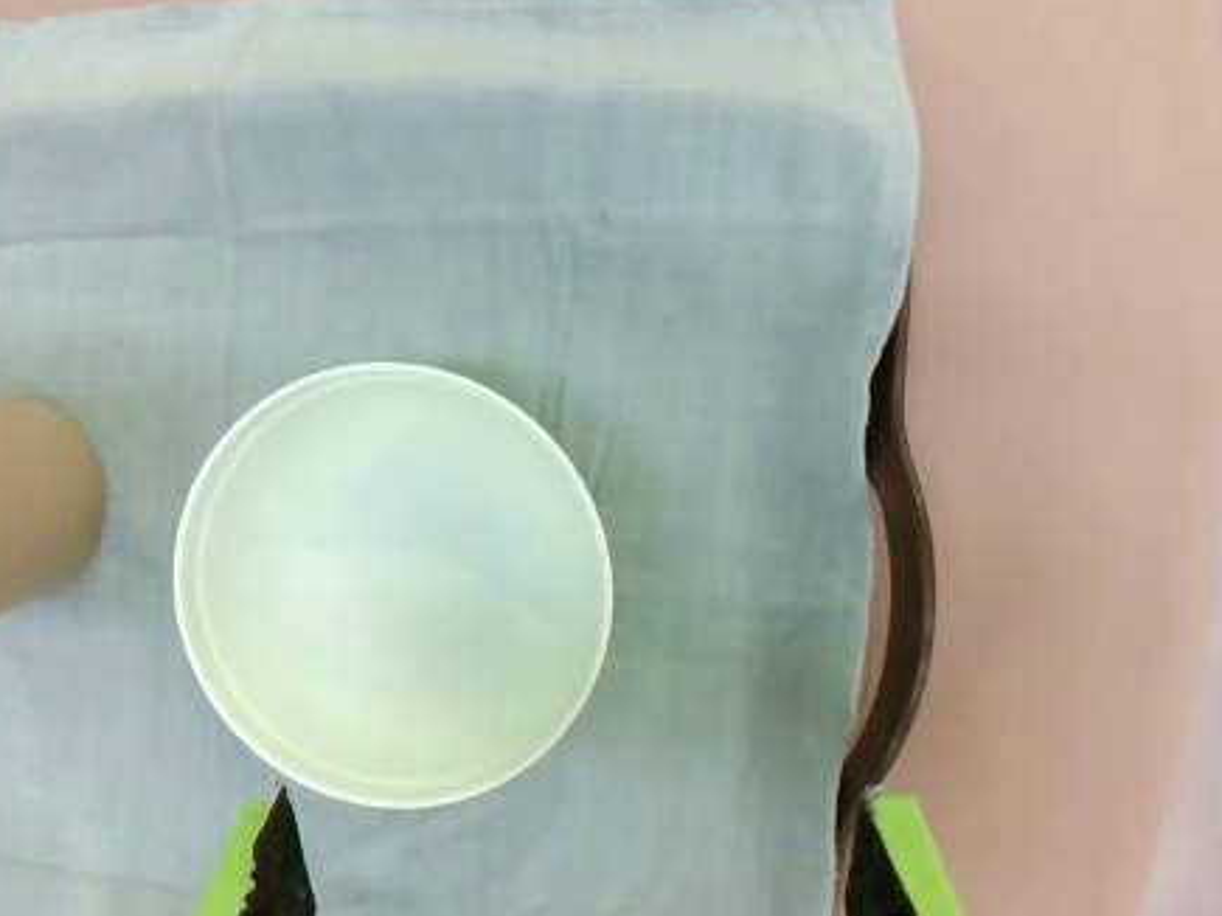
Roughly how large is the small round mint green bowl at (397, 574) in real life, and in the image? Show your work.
True span: about 11.4 cm
Edges: (393, 363), (393, 807)
Apparent span = 807 - 363 = 444 px
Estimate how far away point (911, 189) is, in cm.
25.5
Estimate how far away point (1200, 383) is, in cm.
28.2
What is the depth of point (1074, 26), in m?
0.27
